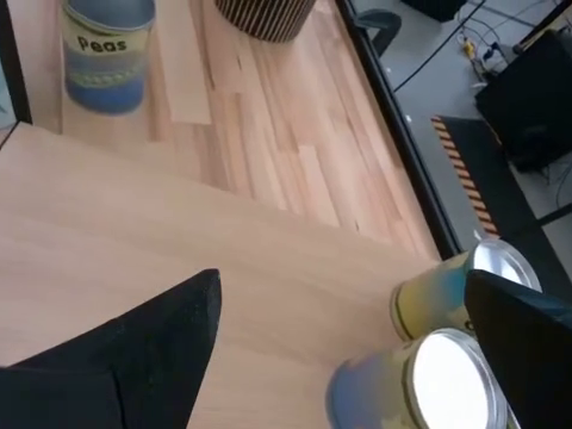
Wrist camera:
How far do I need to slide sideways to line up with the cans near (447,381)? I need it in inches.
Should be 2.6in to the right.

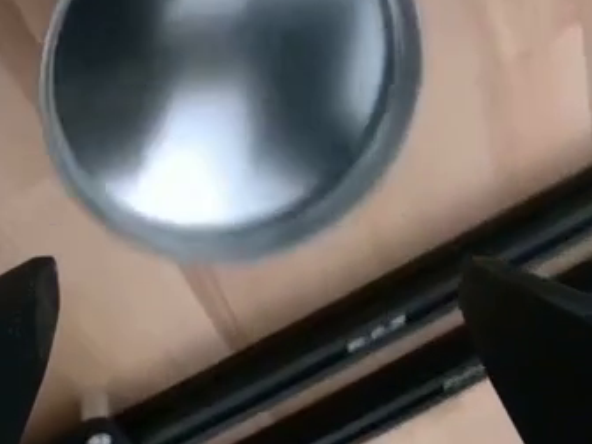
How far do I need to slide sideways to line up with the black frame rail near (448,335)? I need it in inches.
Should be 4.0in to the right.

